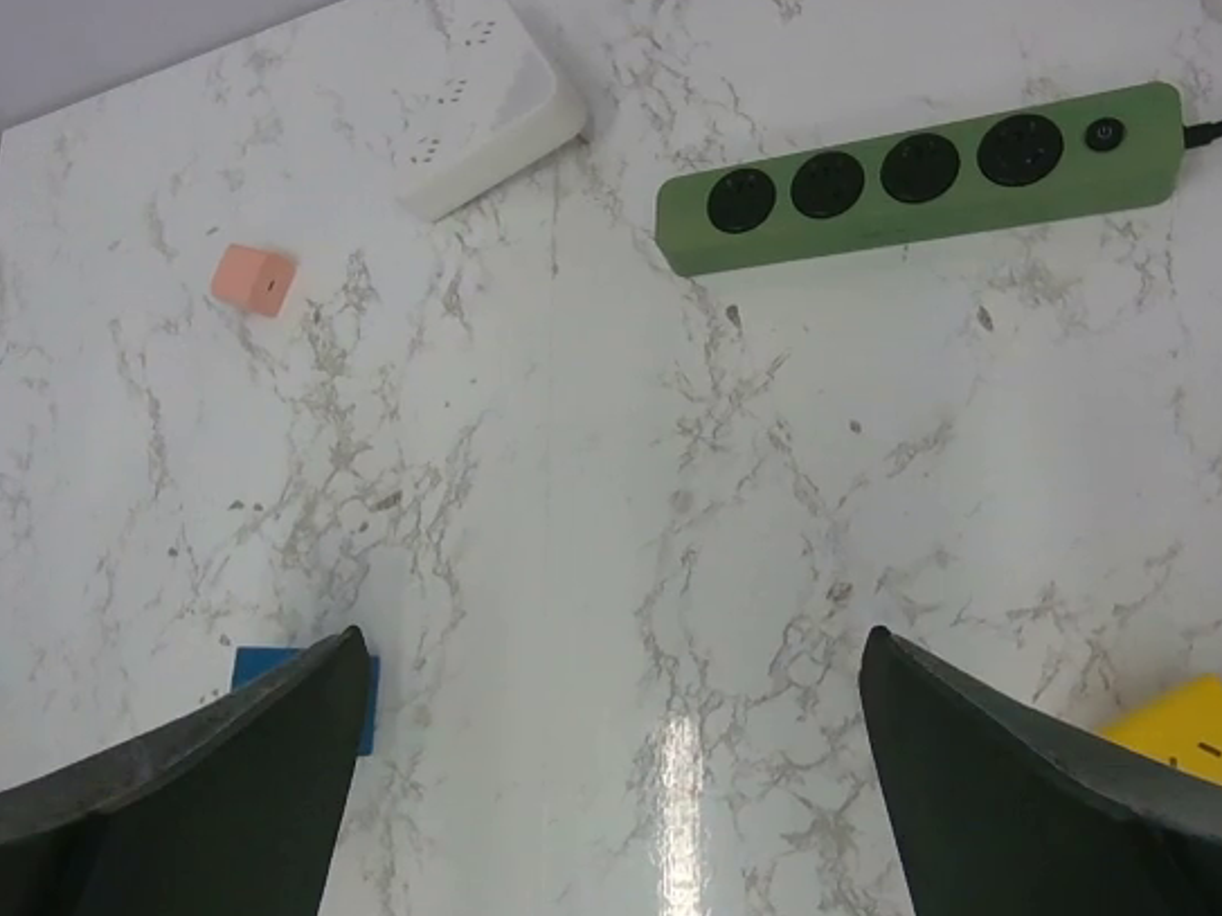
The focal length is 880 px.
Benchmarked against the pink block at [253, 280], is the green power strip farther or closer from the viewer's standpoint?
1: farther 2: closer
2: closer
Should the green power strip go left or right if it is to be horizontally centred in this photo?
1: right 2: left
2: left
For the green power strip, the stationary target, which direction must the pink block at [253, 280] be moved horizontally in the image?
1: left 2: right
2: right
